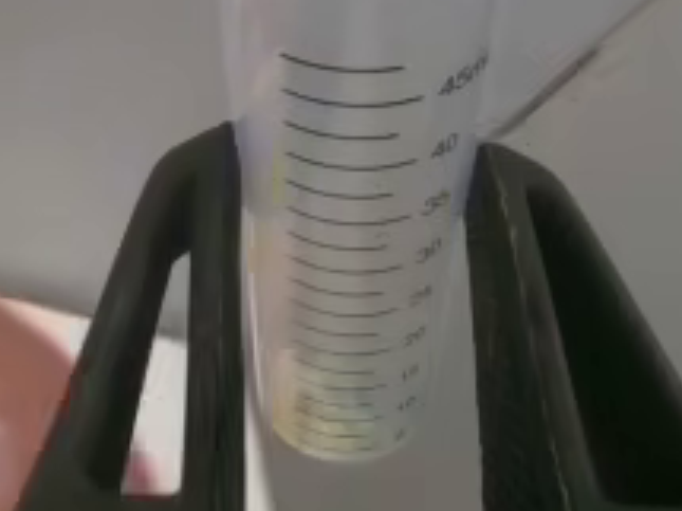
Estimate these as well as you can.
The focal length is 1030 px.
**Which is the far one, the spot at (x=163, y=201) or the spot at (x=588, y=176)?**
The spot at (x=588, y=176).

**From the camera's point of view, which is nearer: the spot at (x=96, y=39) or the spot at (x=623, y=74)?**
The spot at (x=96, y=39).

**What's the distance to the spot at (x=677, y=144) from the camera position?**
15.6 inches.

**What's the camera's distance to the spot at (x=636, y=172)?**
15.9 inches.

